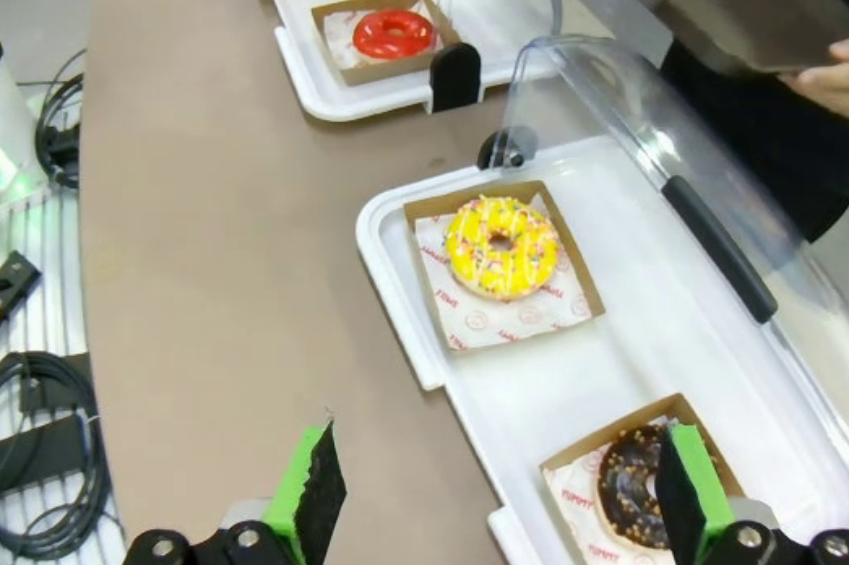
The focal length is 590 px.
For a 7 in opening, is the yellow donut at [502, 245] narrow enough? Yes.
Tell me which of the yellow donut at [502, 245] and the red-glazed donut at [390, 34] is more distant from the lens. red-glazed donut
